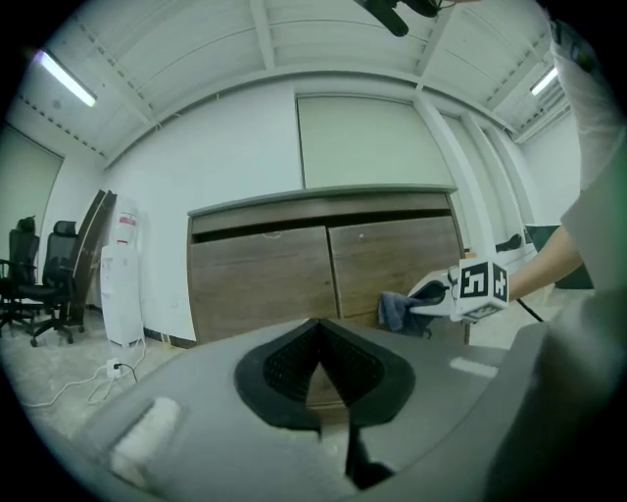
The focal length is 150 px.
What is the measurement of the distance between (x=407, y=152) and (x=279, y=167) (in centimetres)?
117.5

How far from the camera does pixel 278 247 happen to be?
32.6 cm

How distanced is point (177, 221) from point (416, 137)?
2.354 metres

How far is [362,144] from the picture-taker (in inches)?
44.61

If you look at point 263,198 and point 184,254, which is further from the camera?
point 184,254

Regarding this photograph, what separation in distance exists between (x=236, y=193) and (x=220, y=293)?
85.4cm

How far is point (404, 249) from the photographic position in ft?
1.034

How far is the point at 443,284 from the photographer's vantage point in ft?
0.763

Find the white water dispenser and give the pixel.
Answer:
(122, 270)

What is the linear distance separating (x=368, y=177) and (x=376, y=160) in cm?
21.3

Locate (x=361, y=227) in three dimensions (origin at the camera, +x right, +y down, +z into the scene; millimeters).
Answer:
(108, -45, 327)

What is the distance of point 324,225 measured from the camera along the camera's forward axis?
1.102 ft

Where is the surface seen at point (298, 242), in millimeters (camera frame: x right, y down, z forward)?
(-37, -11, 327)

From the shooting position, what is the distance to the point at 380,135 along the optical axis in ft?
3.761

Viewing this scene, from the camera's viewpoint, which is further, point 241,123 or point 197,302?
point 241,123

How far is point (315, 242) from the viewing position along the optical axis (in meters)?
0.327

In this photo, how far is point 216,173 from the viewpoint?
962mm
